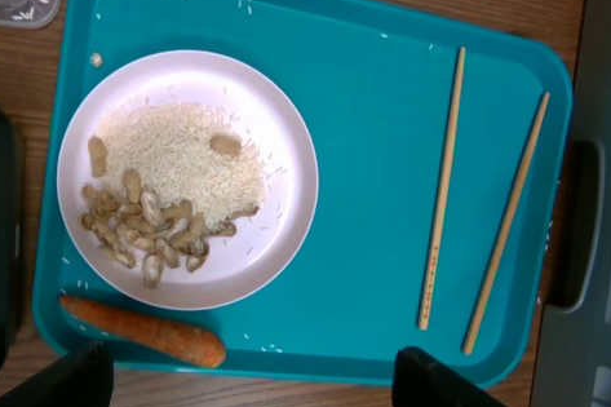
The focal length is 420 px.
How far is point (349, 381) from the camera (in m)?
0.345
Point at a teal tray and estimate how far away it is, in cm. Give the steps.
Location: (354, 53)
Endpoints: (50, 158), (551, 209)
Apparent span = sqrt((551 - 50)^2 + (209 - 158)^2) = 504 px
Actual span ≈ 41.0 cm
Depth = focal length * actual span / apparent span = 420 * 41.0 / 504 = 34.2 cm
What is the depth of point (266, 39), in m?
0.321
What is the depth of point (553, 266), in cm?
38.8
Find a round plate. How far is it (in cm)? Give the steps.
Location: (180, 76)
Endpoints: (95, 87), (280, 272)
Apparent span = sqrt((280 - 95)^2 + (272 - 87)^2) = 262 px
Actual span ≈ 18.7 cm
Depth = focal length * actual span / apparent span = 420 * 18.7 / 262 = 30.0 cm
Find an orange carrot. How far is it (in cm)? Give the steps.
Location: (185, 341)
Endpoints: (63, 295), (223, 356)
Apparent span = sqrt((223 - 63)^2 + (356 - 295)^2) = 171 px
Actual span ≈ 12.5 cm
Depth = focal length * actual span / apparent span = 420 * 12.5 / 171 = 30.7 cm
